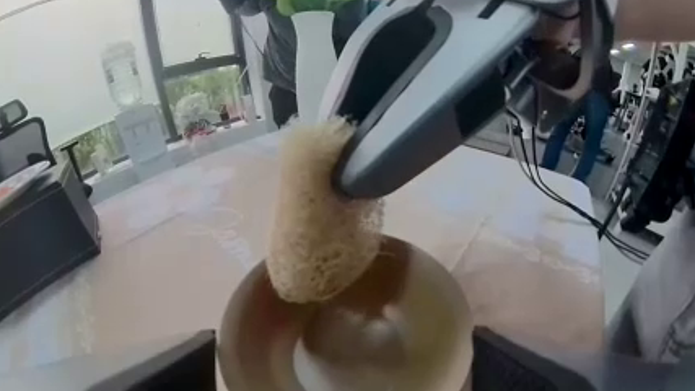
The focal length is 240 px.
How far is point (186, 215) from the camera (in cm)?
25.6
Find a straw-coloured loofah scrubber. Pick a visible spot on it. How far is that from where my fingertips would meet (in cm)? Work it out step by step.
Where the fingertips would meet: at (367, 324), depth ≈ 11.0 cm
Straw-coloured loofah scrubber: at (319, 219), depth ≈ 10.6 cm
Ahead = object depth - fingertip depth = 10.6 - 11.0 = -0.4 cm
Right of the fingertips ≈ -2.2 cm
Down from the fingertips ≈ -5.0 cm
Distance = √(ahead² + right² + down²) = √((-0.4)² + (-2.2)² + (-5.0)²) = 5.5 cm
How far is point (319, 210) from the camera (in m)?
0.10
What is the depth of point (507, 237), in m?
0.21
